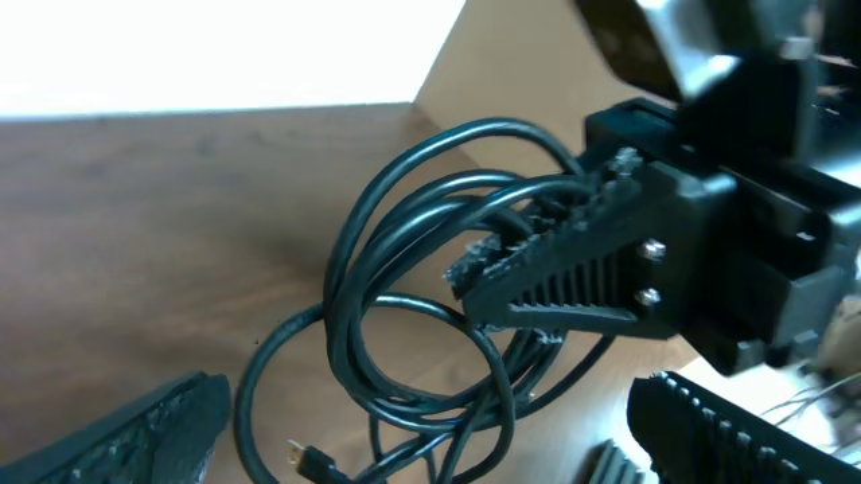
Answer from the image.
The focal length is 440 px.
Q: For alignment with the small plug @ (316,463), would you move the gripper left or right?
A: left
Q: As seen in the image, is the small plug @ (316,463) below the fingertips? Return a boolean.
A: true
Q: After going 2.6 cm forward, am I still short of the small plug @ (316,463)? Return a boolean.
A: true
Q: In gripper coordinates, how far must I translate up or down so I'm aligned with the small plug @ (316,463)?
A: 10.1 cm down
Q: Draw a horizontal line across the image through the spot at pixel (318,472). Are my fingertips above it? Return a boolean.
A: true
